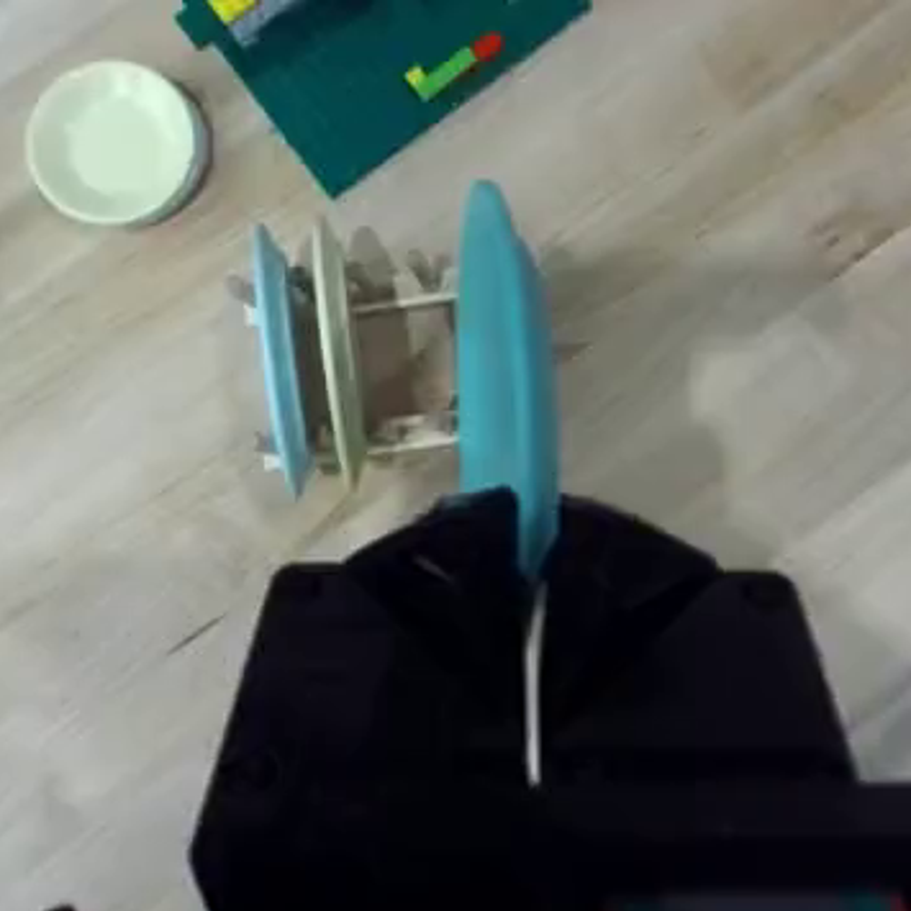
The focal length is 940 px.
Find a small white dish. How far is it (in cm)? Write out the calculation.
Pixel: (119, 142)
Edge pixels: (24, 143), (211, 143)
Apparent size = 211 − 24 = 187 px
Physical size ≈ 8.6 cm
Distance = focal length × physical size ÷ apparent size = 940 × 8.6 ÷ 187 = 43.2 cm
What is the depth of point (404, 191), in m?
0.461
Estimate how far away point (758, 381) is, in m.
0.456
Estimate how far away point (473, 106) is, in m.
0.463
